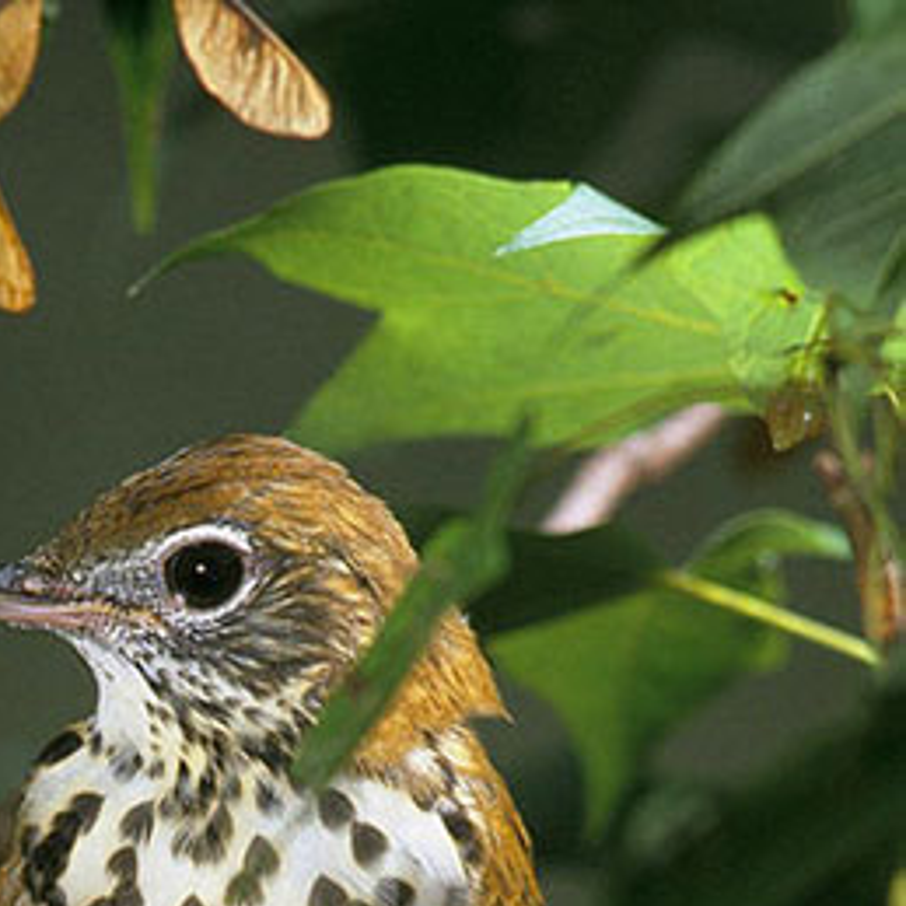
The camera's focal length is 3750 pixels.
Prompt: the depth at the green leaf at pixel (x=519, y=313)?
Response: Maybe 0.34 metres.

